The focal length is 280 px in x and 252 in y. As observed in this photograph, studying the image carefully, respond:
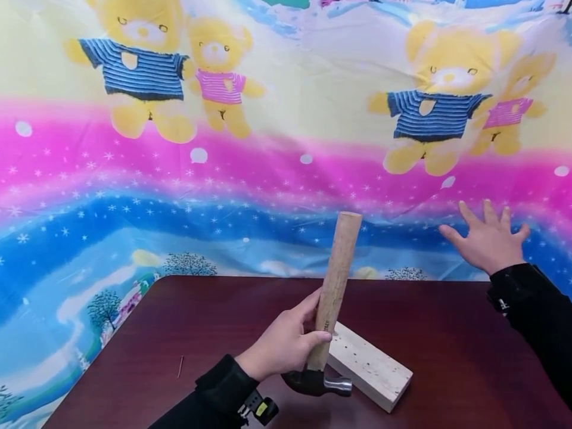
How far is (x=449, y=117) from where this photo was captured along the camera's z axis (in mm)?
526

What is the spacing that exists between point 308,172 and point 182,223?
0.35m

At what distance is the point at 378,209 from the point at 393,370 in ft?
1.27

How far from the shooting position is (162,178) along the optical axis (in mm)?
671

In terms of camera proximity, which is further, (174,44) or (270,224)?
(270,224)

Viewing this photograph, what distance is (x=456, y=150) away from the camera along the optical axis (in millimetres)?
582

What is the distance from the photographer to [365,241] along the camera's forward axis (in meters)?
0.78

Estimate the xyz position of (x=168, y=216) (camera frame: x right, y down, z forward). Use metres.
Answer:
(-0.288, 0.006, 0.727)

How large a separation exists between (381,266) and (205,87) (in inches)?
26.61

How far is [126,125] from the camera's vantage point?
61.6cm

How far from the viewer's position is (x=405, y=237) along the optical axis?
76.7 centimetres

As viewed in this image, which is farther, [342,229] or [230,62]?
[230,62]

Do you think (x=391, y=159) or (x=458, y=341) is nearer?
(x=391, y=159)

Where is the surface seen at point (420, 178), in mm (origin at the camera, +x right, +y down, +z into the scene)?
(314, -94, 634)

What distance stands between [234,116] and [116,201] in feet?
1.24

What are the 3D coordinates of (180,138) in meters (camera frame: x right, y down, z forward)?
(-0.235, -0.191, 0.661)

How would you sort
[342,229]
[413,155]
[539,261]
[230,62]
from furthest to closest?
[539,261], [413,155], [230,62], [342,229]

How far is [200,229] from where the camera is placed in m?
0.74

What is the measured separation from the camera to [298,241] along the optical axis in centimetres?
76.9

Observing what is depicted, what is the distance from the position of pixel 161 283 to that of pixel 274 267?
341 mm

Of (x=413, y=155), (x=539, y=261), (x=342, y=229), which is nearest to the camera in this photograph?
(x=342, y=229)

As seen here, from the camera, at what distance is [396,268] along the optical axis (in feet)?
2.65

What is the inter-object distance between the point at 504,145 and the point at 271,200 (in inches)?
22.05
